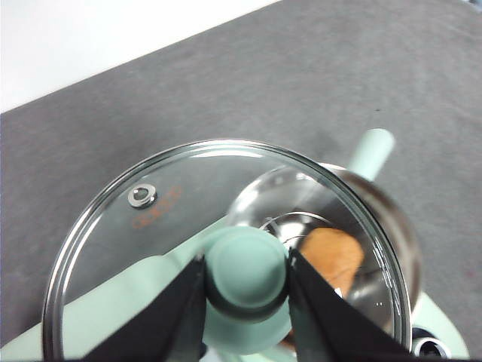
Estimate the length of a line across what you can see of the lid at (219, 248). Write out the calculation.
Real size: about 15.6 cm
Endpoints: (62, 248), (393, 250)
Size in the image = sqrt((393 - 62)^2 + (250 - 248)^2) = 331 px
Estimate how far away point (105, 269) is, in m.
0.171
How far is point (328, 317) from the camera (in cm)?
8.0
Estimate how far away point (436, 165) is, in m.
0.484
